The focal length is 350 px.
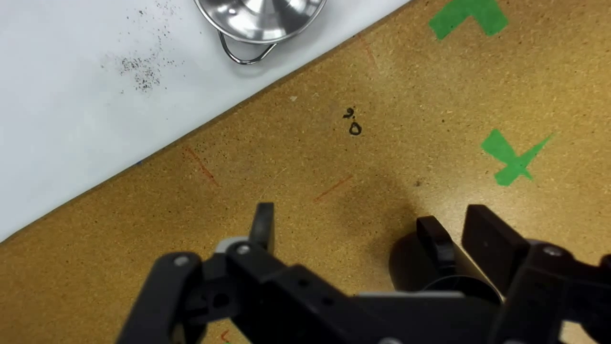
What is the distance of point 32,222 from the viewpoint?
1.364 ft

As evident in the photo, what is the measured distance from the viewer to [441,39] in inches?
13.55

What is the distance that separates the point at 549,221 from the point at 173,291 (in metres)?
0.435

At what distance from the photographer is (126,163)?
15.34 inches

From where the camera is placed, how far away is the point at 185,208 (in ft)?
1.326

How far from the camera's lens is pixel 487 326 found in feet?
0.278

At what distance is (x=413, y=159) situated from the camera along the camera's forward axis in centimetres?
38.1

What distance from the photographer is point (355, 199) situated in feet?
1.299

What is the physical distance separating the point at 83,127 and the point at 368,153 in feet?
1.018

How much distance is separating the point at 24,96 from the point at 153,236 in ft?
0.659

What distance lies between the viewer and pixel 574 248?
404mm

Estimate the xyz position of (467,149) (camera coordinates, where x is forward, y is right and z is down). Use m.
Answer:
(0.376, 0.174, -0.026)

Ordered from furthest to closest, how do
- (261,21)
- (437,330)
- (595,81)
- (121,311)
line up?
1. (121,311)
2. (595,81)
3. (261,21)
4. (437,330)

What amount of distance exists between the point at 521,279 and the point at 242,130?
319 mm

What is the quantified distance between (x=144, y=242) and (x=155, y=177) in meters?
0.086

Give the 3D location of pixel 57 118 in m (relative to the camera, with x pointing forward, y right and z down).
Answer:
(0.378, -0.267, -0.060)

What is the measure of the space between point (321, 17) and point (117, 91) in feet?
0.738

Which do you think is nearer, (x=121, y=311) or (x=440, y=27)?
(x=440, y=27)

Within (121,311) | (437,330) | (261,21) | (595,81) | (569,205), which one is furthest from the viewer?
(121,311)

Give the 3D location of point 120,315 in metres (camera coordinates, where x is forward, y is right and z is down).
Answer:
(0.449, -0.237, 0.181)

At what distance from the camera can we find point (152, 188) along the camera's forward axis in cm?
39.8

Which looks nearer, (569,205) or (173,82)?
(173,82)

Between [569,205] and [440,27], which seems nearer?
[440,27]
